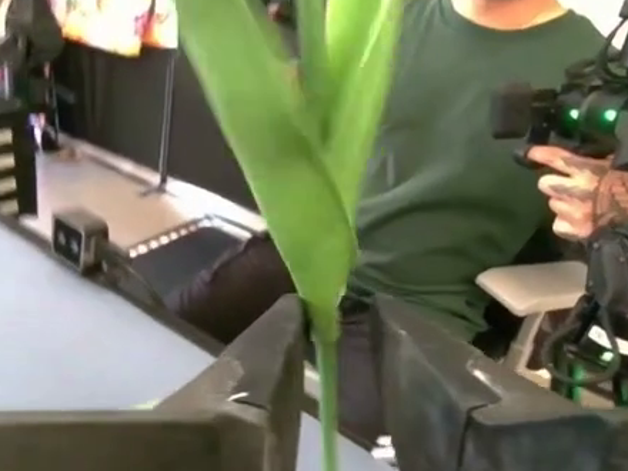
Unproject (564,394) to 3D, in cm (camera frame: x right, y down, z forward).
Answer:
(21.6, 13.8, 40.6)

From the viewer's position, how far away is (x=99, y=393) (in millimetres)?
316

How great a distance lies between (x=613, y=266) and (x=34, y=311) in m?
0.502

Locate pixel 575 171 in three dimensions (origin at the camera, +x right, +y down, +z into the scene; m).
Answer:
(0.242, -0.059, 0.436)

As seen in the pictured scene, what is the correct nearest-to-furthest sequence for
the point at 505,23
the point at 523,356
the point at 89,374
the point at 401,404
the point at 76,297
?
the point at 401,404 < the point at 89,374 < the point at 76,297 < the point at 523,356 < the point at 505,23

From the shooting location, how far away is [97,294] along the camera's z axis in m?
0.412

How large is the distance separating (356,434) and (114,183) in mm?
2686

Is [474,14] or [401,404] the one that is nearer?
[401,404]

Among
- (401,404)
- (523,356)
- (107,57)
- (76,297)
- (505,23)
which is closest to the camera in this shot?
(401,404)

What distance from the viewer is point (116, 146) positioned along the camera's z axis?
111.18 inches

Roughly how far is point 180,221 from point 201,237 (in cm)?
19.8

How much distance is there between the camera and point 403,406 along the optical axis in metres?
0.083

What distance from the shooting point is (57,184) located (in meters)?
2.496

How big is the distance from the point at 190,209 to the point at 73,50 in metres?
1.160

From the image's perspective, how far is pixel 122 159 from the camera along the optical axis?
284.5cm

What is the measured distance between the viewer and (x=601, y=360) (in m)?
0.433

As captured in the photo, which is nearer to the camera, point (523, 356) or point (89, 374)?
point (89, 374)

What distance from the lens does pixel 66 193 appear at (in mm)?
2433

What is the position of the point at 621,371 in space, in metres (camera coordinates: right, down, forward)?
(0.278, 0.124, 0.427)

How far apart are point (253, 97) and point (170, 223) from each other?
2455 millimetres

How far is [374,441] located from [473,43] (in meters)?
0.469

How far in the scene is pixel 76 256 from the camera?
0.423m

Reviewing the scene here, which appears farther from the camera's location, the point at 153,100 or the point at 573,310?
the point at 153,100
